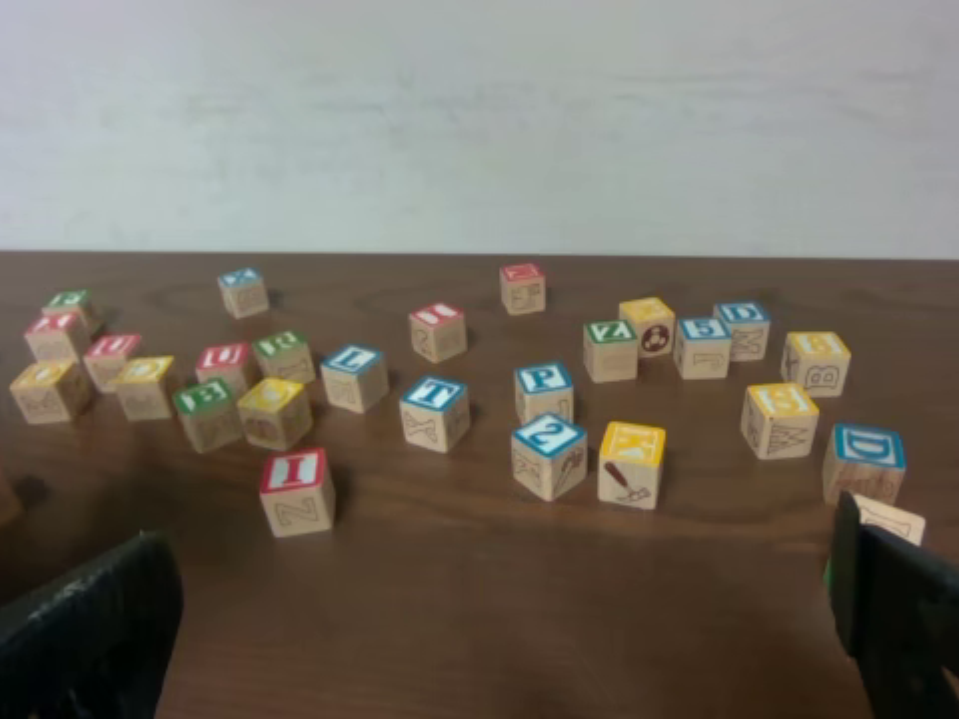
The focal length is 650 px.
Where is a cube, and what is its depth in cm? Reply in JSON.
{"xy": [296, 490], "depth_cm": 31.7}
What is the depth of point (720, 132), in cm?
54.6
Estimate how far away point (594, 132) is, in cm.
56.1
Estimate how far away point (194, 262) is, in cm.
65.6
